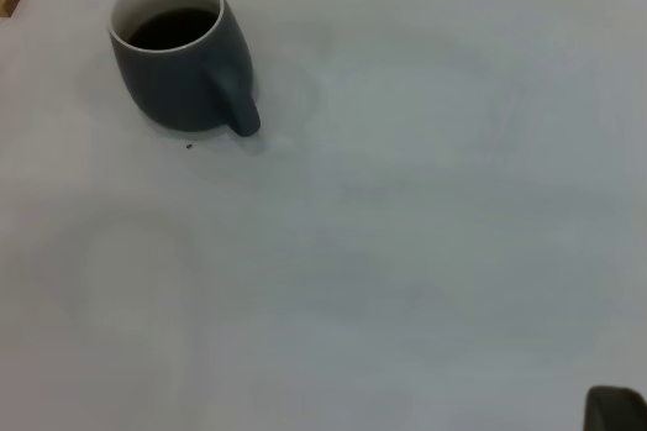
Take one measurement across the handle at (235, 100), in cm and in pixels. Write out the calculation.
True size ≈ 6.1 cm
Endpoints: (219, 62), (250, 134)
Apparent size = √((250 - 219)² + (134 - 62)²) = 78 px
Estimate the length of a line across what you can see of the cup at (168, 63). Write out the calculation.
True size ≈ 9.0 cm
Endpoints: (123, 76), (244, 43)
Apparent size = √((244 - 123)² + (76 - 43)²) = 125 px
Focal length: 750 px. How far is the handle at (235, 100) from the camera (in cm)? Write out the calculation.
Distance from the camera = focal length · true size / apparent size = 750 · 6.1 / 78 = 58.7 cm
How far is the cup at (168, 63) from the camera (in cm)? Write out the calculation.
Distance from the camera = focal length · true size / apparent size = 750 · 9.0 / 125 = 54.0 cm
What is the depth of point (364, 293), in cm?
51.8
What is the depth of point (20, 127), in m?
0.582
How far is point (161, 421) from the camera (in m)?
0.471
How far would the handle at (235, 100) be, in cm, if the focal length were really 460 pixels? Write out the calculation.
Distance from the camera = focal length · true size / apparent size = 460 · 6.1 / 78 = 36.0 cm
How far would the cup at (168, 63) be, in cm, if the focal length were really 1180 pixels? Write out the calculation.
Distance from the camera = focal length · true size / apparent size = 1180 · 9.0 / 125 = 85.0 cm
